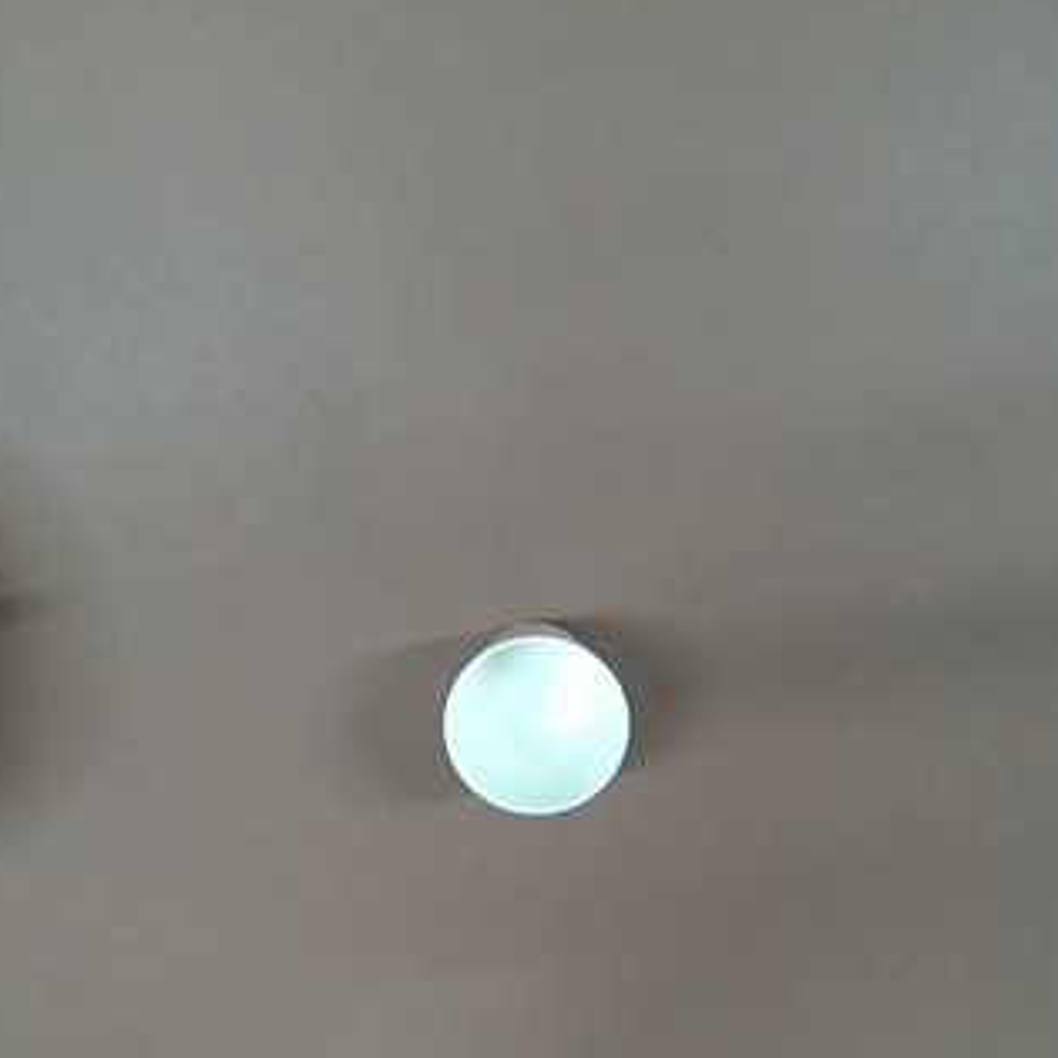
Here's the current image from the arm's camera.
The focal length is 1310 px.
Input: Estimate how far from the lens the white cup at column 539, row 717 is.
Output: 55.0 centimeters
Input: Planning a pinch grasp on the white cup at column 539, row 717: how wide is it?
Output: 7.6 centimeters
